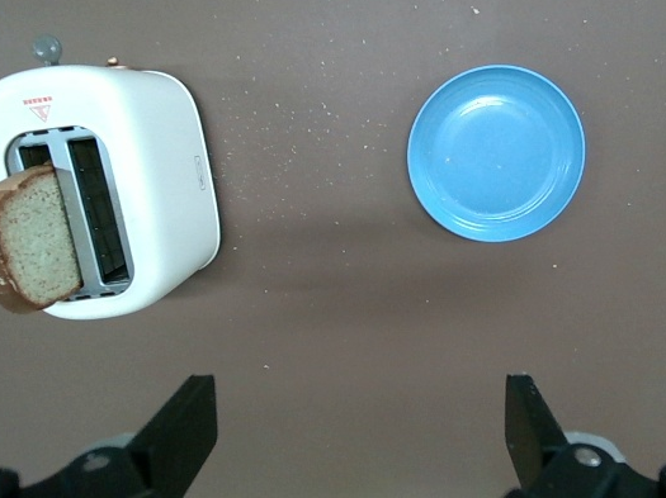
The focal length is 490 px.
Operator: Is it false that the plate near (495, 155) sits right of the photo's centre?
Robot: no
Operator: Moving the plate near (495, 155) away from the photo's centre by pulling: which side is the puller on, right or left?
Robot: right
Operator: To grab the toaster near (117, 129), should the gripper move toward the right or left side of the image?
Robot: left
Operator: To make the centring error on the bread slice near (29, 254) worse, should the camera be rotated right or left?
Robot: right
